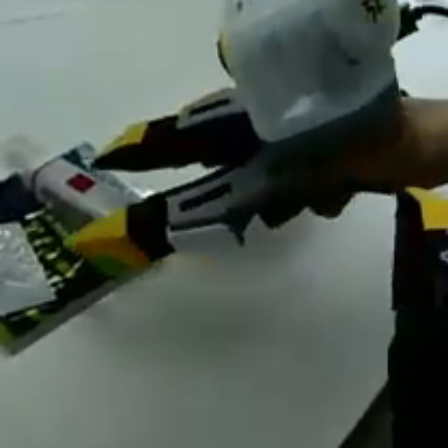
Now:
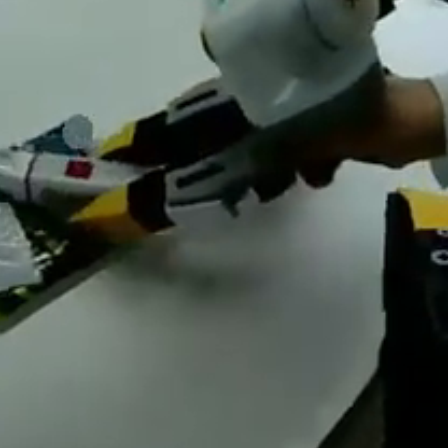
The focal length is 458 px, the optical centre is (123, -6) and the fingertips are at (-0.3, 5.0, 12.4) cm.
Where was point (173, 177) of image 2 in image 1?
[176, 201]
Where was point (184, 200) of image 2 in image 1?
[188, 223]
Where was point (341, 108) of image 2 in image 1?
[355, 126]
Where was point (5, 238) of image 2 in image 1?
[17, 259]
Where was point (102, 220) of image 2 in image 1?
[102, 244]
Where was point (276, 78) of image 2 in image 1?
[290, 91]
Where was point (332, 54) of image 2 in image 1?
[350, 69]
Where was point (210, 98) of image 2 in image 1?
[222, 106]
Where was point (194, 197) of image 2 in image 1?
[200, 219]
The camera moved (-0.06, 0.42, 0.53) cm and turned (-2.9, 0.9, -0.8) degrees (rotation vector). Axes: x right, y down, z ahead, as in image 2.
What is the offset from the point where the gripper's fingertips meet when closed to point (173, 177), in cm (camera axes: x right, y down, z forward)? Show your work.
Same point in image 1: (176, 201)
Lens distortion: too large to triangulate
Depth ≈ 22.0 cm
Right of the camera ≈ 2.5 cm
Down from the camera ≈ 9.4 cm
Offset = (right, down, depth) - fingertips = (2.5, 9.4, 22.0) - (-0.3, 5.0, 12.4) = (2.8, 4.4, 9.6) cm
If I closed now, would that point be between the fingertips? no
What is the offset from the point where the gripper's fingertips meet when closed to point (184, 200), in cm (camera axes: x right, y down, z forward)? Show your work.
Same point in image 1: (188, 223)
Lens distortion: too large to triangulate
Depth ≈ 20.6 cm
Right of the camera ≈ 2.9 cm
Down from the camera ≈ 10.1 cm
Offset = (right, down, depth) - fingertips = (2.9, 10.1, 20.6) - (-0.3, 5.0, 12.4) = (3.2, 5.1, 8.2) cm
If I closed now, would that point be between the fingertips? no
